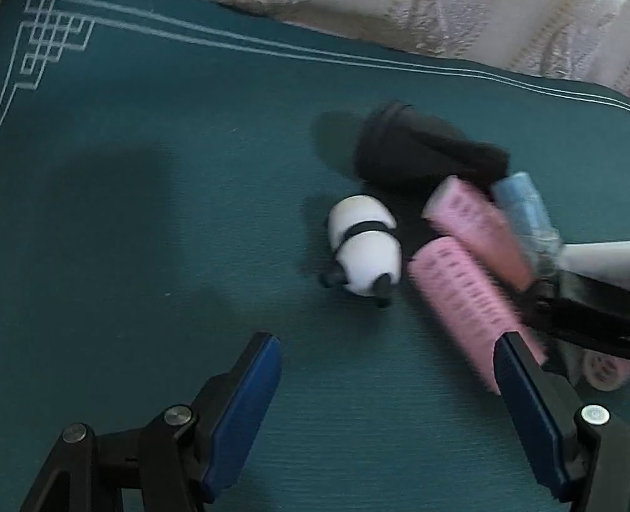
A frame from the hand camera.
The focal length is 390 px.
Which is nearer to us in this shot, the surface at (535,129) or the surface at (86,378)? surface at (86,378)
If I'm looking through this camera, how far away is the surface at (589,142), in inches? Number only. 10.8
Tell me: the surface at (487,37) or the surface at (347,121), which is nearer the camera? surface at (347,121)
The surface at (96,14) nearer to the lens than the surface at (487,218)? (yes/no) no
